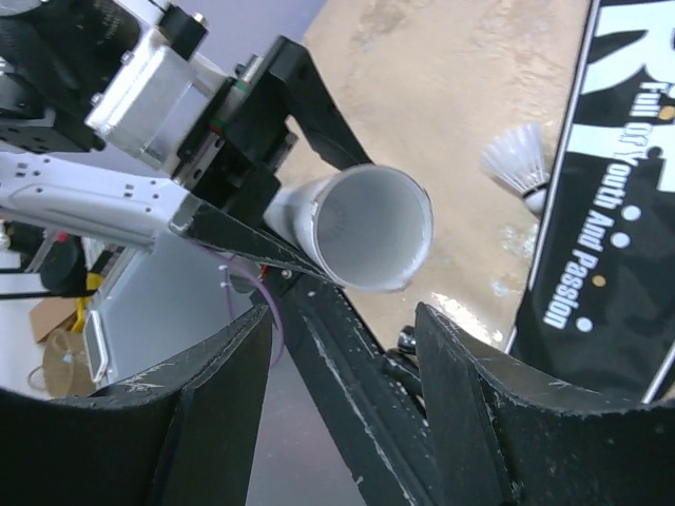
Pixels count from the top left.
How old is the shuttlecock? Can't tell from the photo.
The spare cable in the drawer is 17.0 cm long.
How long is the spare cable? 17.0 cm
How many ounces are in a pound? 16 ounces
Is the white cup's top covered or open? The white cup's top is open.
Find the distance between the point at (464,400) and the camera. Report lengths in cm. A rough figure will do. 8 centimetres
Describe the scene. A robotic gripper holds a white cup above a tan, stained-looking surface. A white shuttlecock lies next to a black item printed with white lettering. Two black gripper fingers show at the bottom, with cables and assorted items in the background at left.
